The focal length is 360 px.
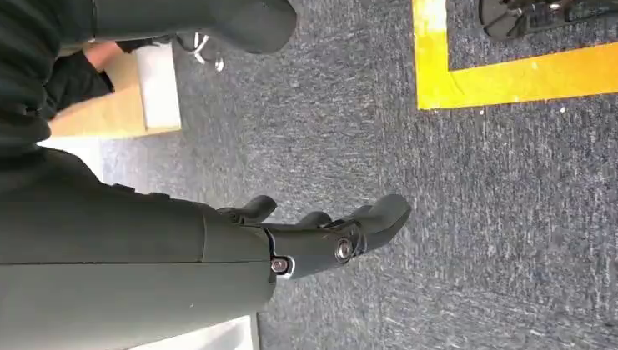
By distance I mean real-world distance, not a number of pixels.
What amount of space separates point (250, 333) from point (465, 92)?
1.001 metres

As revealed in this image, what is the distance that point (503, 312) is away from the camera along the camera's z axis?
58.5 centimetres

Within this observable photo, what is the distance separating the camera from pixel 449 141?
23.86 inches

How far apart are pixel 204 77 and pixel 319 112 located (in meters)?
0.530

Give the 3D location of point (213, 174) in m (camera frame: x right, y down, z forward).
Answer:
(-0.322, -0.001, 1.227)

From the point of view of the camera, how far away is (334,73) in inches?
30.28

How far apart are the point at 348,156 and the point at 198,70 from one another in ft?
2.228

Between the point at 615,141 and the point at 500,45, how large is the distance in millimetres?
196

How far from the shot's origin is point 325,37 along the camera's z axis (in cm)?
77.1

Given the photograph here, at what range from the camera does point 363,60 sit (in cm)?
70.9

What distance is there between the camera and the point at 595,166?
465 mm

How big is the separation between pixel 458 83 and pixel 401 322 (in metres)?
0.486

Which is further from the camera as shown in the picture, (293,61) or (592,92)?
(293,61)

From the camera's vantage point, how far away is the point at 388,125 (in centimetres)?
69.2

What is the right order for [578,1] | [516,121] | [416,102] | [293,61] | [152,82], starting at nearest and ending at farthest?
[578,1]
[516,121]
[416,102]
[293,61]
[152,82]

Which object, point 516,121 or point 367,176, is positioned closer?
point 516,121

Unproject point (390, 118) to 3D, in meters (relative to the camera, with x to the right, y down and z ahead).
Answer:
(0.155, -0.107, 0.685)

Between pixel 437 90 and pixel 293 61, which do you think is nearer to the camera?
pixel 437 90

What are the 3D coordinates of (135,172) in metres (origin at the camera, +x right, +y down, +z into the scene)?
(-0.877, -0.010, 1.819)

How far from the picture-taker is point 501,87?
1.749 ft

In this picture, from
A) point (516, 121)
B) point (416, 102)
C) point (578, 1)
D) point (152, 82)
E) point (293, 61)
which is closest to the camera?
point (578, 1)

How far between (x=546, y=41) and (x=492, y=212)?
0.258 meters

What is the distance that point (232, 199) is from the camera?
46.02 inches
